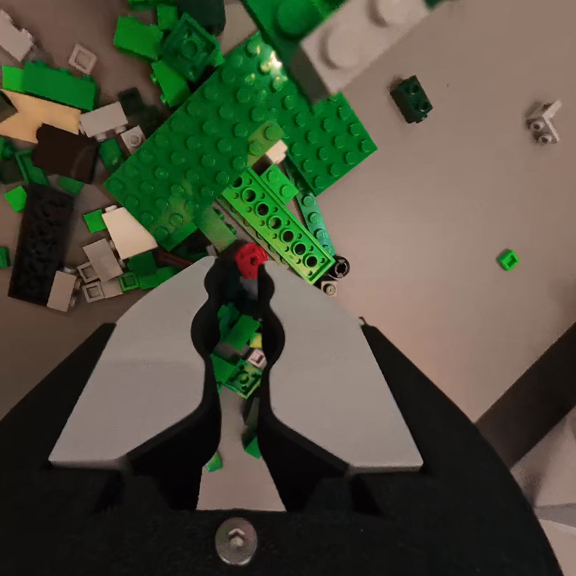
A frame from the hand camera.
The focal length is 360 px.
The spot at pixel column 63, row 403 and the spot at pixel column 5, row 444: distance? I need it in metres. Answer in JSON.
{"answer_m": 0.011}
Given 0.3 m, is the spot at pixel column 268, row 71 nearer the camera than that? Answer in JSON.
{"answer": true}
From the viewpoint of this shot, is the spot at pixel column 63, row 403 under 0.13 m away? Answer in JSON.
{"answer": true}
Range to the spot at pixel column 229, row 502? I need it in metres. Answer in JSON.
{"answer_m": 0.194}
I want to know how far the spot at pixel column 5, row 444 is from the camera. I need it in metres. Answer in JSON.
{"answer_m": 0.058}
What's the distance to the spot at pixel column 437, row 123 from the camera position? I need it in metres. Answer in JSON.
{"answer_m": 0.174}
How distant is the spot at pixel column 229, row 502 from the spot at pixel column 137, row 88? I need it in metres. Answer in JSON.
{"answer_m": 0.207}
